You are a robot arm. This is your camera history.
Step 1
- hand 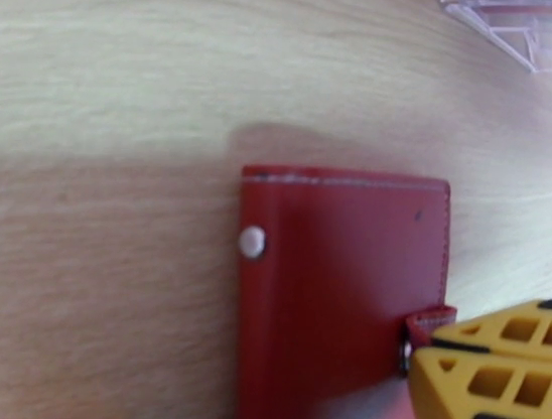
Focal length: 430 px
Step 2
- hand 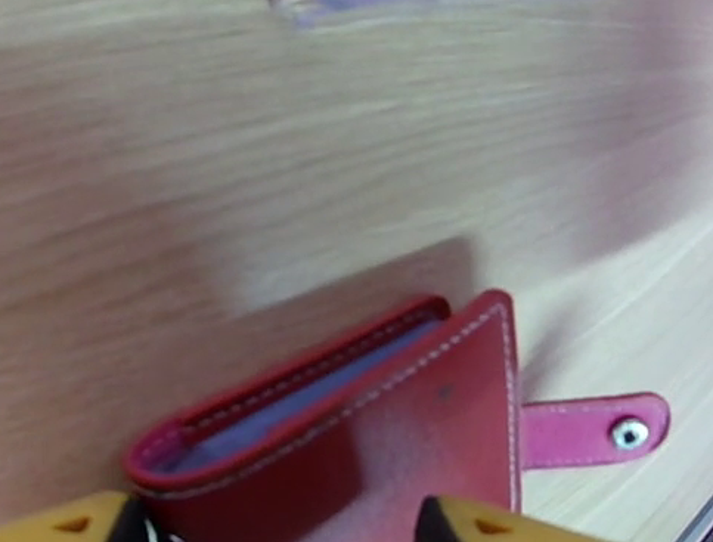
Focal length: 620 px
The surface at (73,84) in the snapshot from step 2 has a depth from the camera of 79 mm.
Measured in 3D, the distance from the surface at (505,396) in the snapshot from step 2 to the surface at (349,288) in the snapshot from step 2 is 41 mm.
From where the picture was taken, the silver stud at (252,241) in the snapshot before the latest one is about 89 mm away.
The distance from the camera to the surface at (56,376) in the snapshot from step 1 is 75 mm.
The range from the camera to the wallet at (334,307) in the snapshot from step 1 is 98 mm.
